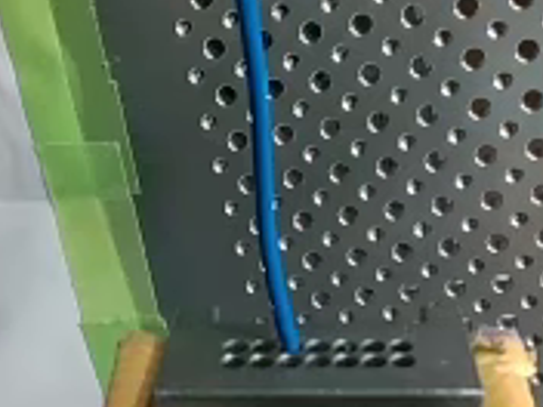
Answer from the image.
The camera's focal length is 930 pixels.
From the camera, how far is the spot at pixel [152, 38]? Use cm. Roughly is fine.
38

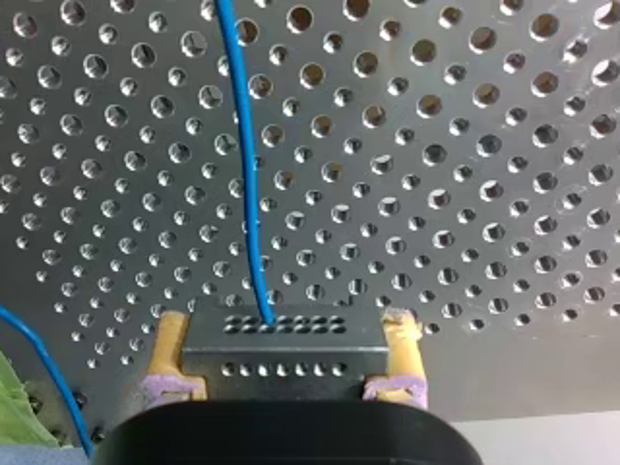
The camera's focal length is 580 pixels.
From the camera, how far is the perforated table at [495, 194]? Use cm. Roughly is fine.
24

